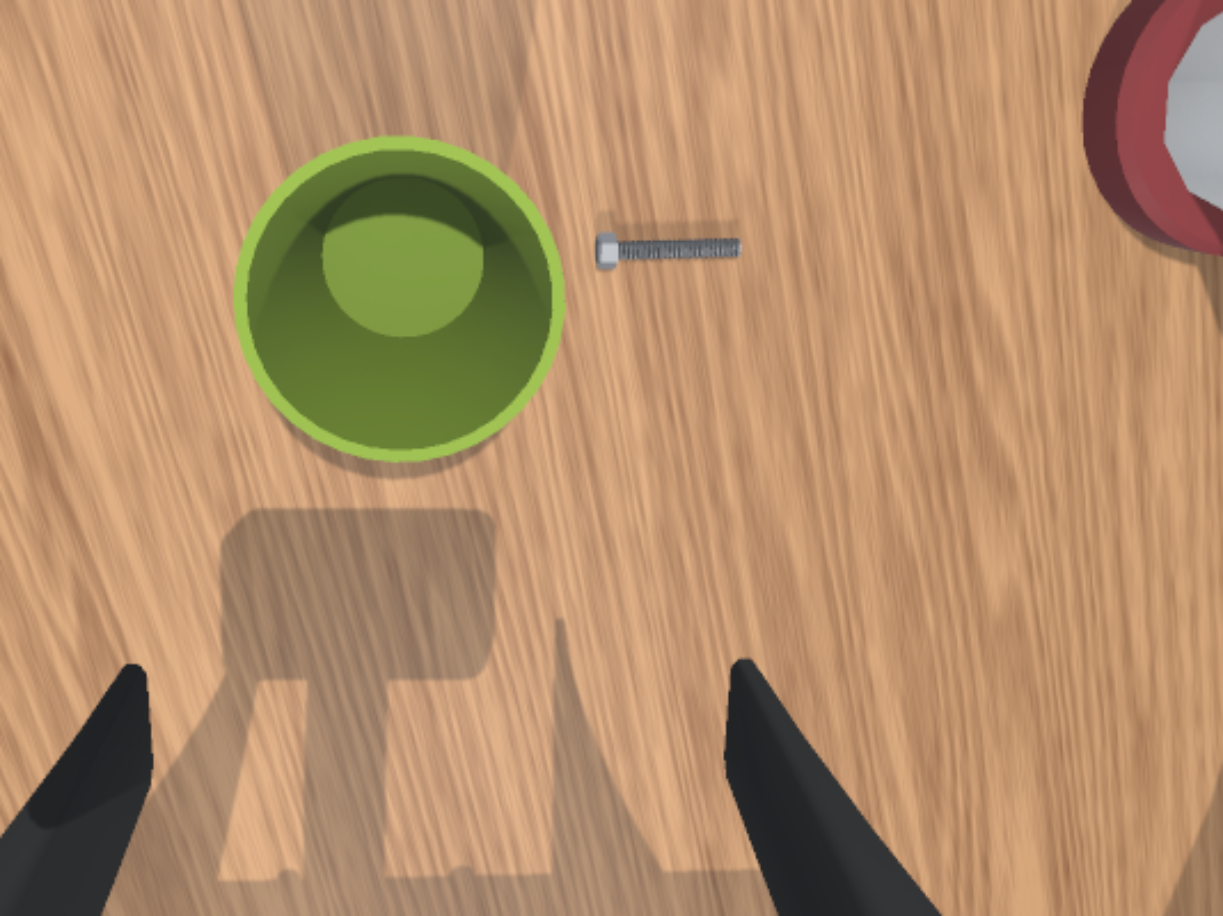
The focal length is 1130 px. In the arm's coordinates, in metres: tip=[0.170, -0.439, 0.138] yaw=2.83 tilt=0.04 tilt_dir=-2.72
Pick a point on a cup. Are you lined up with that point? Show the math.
Cup: pixel (399, 298)
Spot straight below the gripper: (424, 359)
Offset right in the picture: about -0.007 m
Offset up in the picture: about 0.015 m
Picture right, in the arm's axes = (cos(yaw), sin(yaw)) = (cos(2.83), sin(2.83)) = (-0.952, 0.307)
Picture up, in the arm's axes = (-sin(yaw), cos(yaw)) = (-0.307, -0.952)
Move = offset right * picture right + offset up * picture up = -0.007 * (-0.952, 0.307) + 0.015 * (-0.307, -0.952) = (0.002, -0.016) m
Target = tip + move = (0.170, -0.439) + (0.002, -0.016) = (0.172, -0.455) m
Length of the move = sqrt(0.002^2 + (-0.016)^2) = 0.016 m
Lined up (within 0.02 m)? 0.016 < 0.02, so yes
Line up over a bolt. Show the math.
Bolt: pixel (660, 248)
Spot straight below the gripper: (424, 359)
Offset right in the picture: about 0.070 m
Offset up in the picture: about 0.030 m
Picture right, in the arm's axes = (cos(yaw), sin(yaw)) = (cos(2.83), sin(2.83)) = (-0.952, 0.307)
Picture up, in the arm's axes = (-sin(yaw), cos(yaw)) = (-0.307, -0.952)
Move = offset right * picture right + offset up * picture up = 0.070 * (-0.952, 0.307) + 0.030 * (-0.307, -0.952) = (-0.076, -0.007) m
Target = tip + move = (0.170, -0.439) + (-0.076, -0.007) = (0.094, -0.446) m
Length of the move = sqrt((-0.076)^2 + (-0.007)^2) = 0.076 m
Lined up before the move (within 0.02 m)? 0.076 >= 0.02, so no
